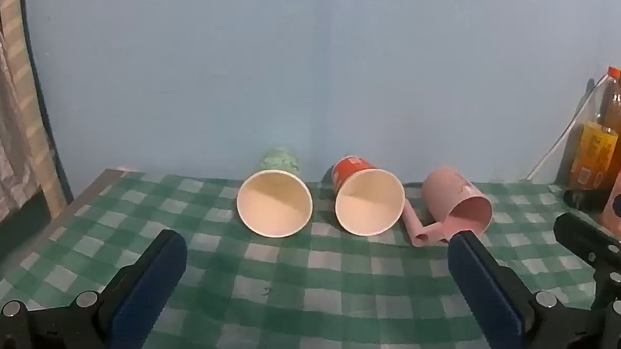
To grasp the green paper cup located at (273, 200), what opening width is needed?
approximately 87 millimeters

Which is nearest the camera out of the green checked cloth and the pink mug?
the green checked cloth

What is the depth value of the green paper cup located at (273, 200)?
approximately 402 millimeters

